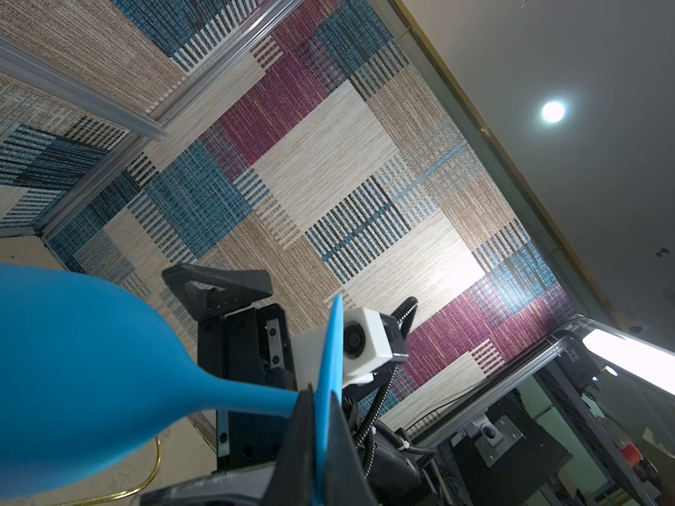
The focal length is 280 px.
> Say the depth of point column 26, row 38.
35.2 centimetres
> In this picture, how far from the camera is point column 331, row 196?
69.4 centimetres
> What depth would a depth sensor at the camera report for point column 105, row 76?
47.8 centimetres
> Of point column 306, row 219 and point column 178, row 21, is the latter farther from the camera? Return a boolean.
false
